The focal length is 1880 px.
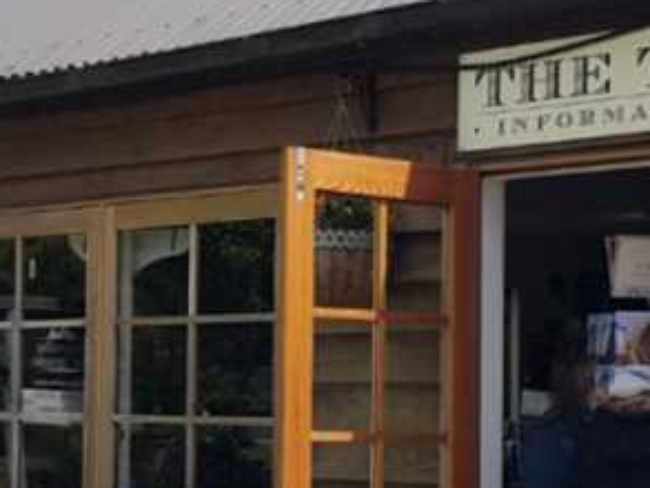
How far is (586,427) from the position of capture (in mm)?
5365

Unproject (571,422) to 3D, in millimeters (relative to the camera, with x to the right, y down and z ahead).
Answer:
(786, 573, 6052)

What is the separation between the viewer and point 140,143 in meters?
7.00

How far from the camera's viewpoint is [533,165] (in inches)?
231

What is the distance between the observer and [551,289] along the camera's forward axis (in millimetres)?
11806

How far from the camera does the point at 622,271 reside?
6.69 m

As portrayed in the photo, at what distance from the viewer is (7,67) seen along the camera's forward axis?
24.3 feet

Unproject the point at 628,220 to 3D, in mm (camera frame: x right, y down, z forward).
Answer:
(1651, -121, 10415)

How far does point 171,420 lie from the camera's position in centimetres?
665

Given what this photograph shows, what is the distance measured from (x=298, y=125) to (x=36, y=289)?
1.43 meters

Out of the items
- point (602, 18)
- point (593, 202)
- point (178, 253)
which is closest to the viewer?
point (602, 18)

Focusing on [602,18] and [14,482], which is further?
[14,482]

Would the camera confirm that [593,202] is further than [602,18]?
Yes

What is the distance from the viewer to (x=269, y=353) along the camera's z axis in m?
6.33

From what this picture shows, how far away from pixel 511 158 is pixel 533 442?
94cm

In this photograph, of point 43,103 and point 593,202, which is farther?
point 593,202

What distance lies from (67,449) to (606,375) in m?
2.33

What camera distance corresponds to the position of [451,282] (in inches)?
231

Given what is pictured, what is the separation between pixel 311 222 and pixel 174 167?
1.54m

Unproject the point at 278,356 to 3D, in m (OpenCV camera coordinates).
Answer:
(-0.13, 0.32, 5.32)

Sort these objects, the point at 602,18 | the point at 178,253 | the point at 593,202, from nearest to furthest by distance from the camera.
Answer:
1. the point at 602,18
2. the point at 178,253
3. the point at 593,202

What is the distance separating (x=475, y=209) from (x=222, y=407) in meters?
1.20

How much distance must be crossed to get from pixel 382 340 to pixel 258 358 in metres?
0.75
